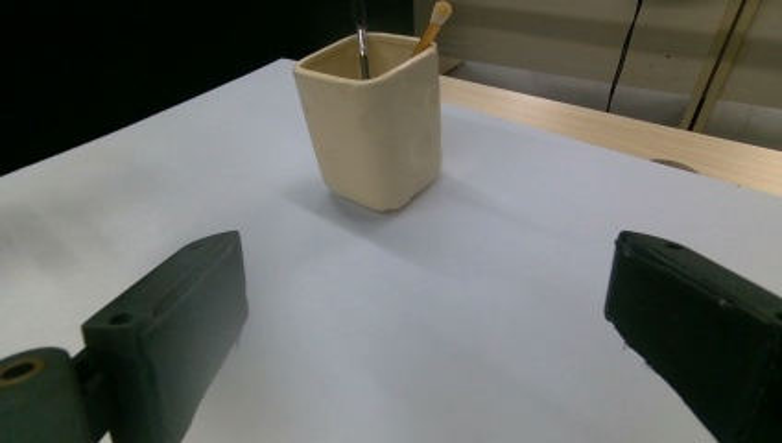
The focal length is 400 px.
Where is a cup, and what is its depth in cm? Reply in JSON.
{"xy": [373, 117], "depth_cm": 25.4}
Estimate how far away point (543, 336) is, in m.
0.221
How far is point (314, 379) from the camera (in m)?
0.220
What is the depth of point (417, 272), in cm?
26.8
